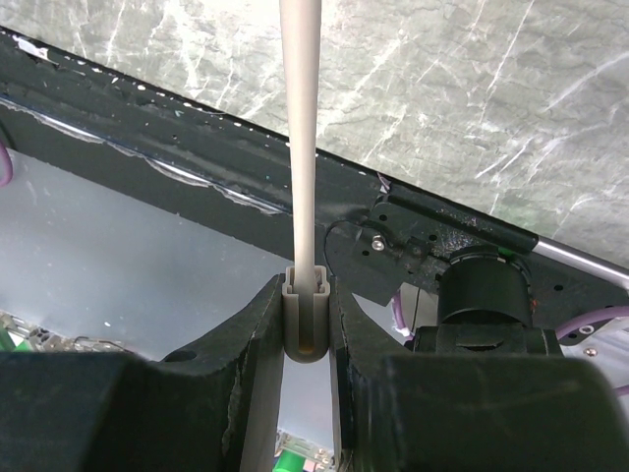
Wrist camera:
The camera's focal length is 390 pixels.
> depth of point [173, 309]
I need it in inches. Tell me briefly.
The depth is 18.5 inches.
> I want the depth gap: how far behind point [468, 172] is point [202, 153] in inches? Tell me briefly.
I'd say 2.1 inches.
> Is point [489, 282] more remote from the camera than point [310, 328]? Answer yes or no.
yes
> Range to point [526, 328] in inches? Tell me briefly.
Estimated at 7.8 inches.
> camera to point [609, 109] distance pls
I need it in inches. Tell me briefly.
8.4 inches.
